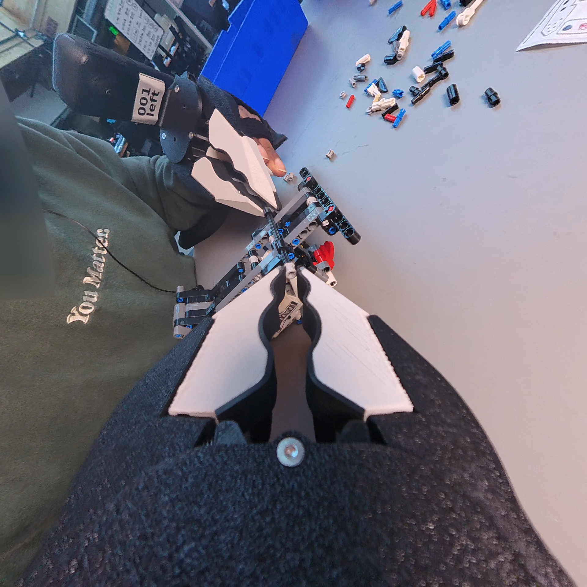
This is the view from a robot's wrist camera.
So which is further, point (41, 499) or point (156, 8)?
Point (156, 8).

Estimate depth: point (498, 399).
124 millimeters.

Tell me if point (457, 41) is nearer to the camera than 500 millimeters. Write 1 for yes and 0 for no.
1

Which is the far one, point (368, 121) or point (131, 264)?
Point (131, 264).

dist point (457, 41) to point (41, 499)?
539 millimeters.

